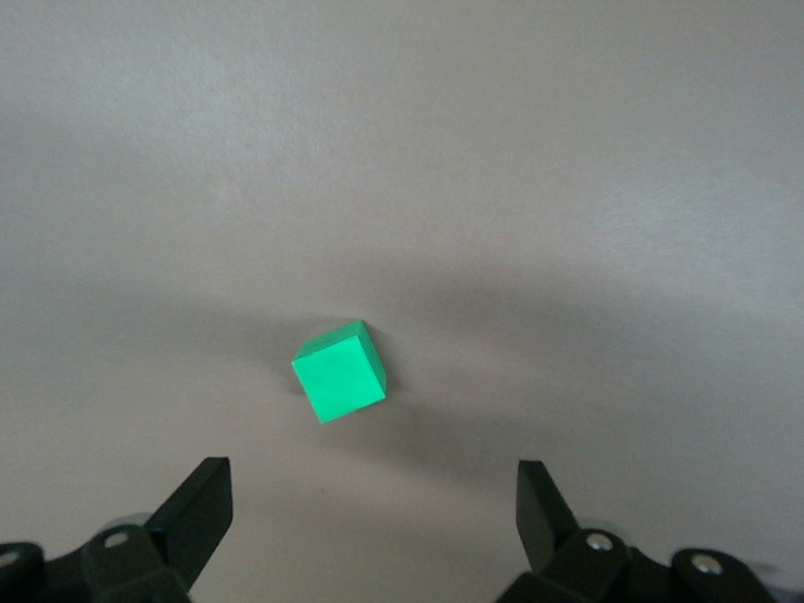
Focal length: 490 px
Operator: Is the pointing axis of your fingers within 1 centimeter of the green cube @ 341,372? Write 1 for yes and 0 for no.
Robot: 0
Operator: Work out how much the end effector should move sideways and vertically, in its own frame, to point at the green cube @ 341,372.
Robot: 1.9 centimeters left, 2.8 centimeters up.
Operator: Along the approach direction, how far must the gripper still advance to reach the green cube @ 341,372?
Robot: 5.7 centimeters.
